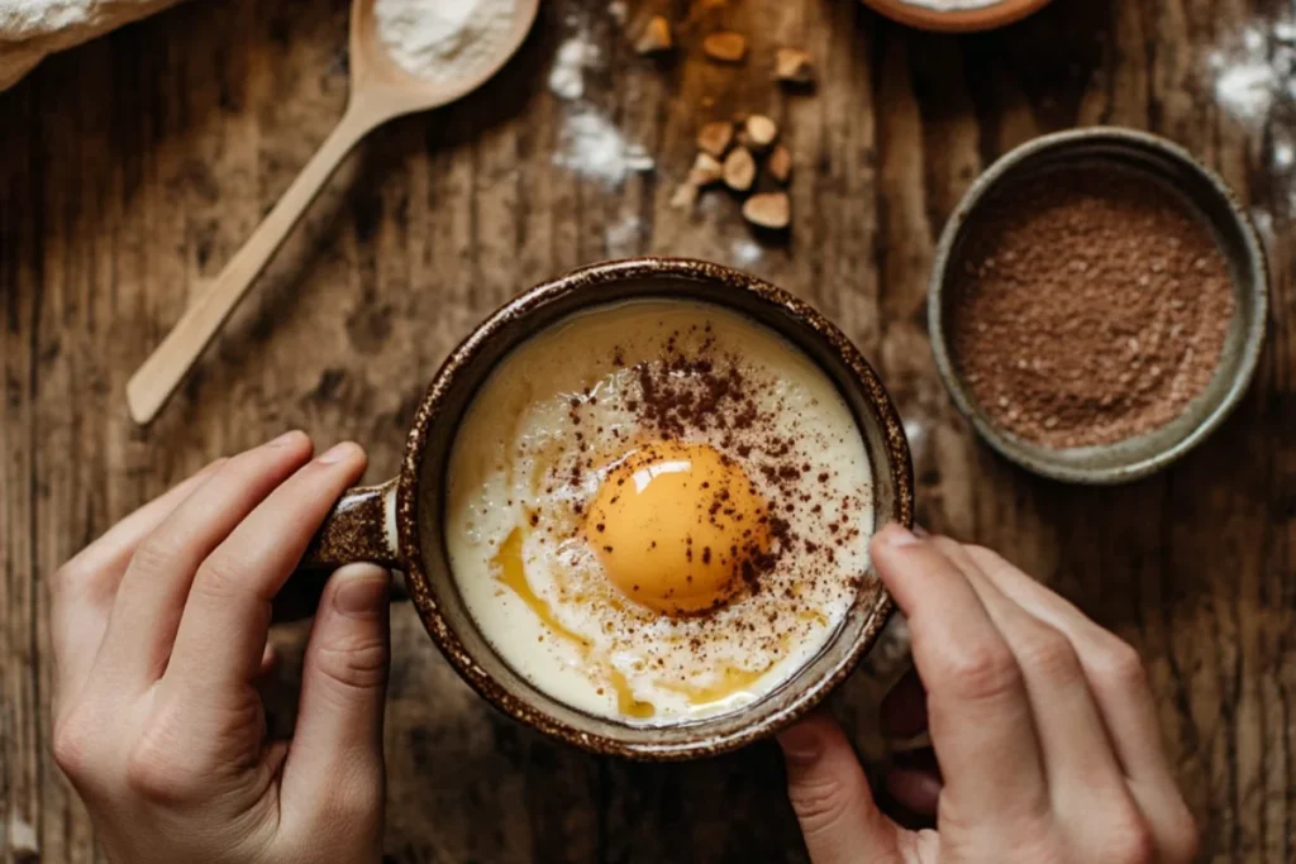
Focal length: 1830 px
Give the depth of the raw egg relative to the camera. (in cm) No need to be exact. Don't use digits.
forty-one centimetres
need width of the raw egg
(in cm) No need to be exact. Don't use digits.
four centimetres
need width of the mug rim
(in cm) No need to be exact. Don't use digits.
eleven centimetres
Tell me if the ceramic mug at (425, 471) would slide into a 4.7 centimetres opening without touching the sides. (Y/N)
N
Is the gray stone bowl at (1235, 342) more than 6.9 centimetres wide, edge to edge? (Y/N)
Y
